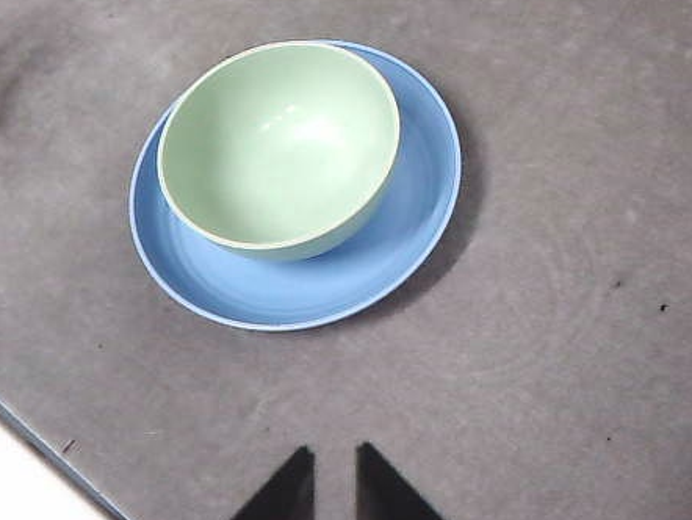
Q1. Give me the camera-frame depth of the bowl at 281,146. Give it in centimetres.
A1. Looks like 44.5 centimetres.

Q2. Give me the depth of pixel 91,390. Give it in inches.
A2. About 15.9 inches from the camera.

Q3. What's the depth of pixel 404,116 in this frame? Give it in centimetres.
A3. 44.3 centimetres from the camera.

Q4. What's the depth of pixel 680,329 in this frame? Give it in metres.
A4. Somewhere near 0.365 metres.

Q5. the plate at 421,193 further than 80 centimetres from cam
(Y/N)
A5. N

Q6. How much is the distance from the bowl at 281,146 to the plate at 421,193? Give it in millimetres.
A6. roughly 95 millimetres

